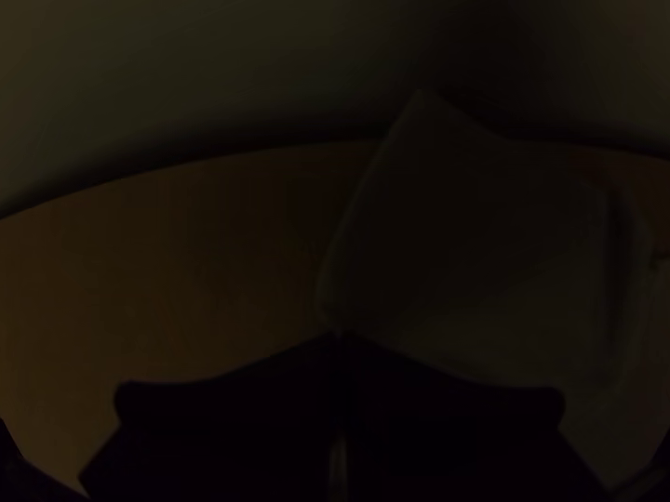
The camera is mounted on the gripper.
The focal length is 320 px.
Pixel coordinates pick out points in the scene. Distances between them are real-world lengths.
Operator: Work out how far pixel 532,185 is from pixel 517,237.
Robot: Approx. 33 mm
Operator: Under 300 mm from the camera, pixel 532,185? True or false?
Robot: True
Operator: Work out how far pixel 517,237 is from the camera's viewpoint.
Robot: Approx. 129 mm
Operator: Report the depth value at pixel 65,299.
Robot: Approx. 133 mm
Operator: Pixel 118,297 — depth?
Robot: Approx. 135 mm
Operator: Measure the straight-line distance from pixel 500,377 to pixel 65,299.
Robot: Approx. 223 mm
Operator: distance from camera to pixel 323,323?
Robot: Approx. 125 mm
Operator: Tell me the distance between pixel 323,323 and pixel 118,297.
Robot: Approx. 105 mm
